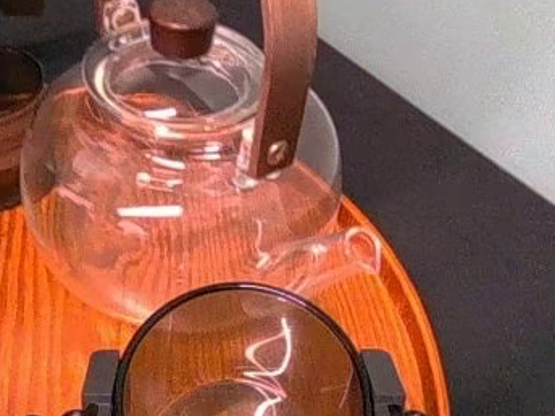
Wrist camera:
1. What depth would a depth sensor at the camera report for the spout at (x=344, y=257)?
20.9cm
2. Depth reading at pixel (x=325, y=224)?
26.2cm
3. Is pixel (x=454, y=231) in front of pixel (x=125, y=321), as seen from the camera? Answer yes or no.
No
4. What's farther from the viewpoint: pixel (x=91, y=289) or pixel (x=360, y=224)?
Pixel (x=360, y=224)
